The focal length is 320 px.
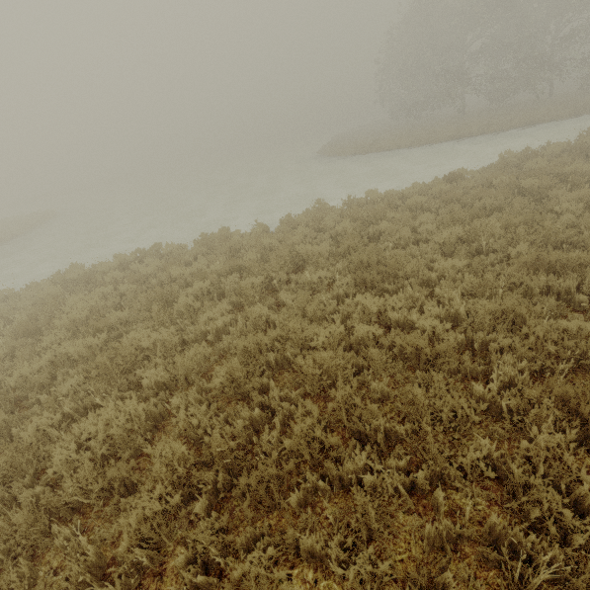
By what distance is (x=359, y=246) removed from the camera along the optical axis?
7.74 m

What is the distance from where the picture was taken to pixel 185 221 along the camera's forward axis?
18502mm

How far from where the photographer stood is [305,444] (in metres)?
3.50

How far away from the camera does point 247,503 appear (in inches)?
114

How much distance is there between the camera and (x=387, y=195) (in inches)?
433

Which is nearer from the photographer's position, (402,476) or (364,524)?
(364,524)

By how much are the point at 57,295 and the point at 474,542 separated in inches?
427

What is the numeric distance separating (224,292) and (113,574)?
560 cm

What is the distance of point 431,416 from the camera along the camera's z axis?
11.7 ft

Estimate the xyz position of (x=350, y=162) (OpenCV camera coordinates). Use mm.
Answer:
(4282, -10218, 24250)

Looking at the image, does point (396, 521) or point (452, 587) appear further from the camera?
point (396, 521)

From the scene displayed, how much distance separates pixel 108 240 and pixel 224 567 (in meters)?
19.1

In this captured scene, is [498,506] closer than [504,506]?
No

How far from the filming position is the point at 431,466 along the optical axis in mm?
3069

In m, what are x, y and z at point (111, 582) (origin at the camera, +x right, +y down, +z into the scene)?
(-1.74, 2.73, 3.05)

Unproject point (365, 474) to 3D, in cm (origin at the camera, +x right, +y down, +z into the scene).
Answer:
(75, 191, 335)

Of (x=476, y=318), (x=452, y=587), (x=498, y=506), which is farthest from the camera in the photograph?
(x=476, y=318)

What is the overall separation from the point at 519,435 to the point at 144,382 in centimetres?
507

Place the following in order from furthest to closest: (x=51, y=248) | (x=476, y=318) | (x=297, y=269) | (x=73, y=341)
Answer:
(x=51, y=248) → (x=297, y=269) → (x=73, y=341) → (x=476, y=318)

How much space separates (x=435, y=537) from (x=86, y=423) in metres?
4.39
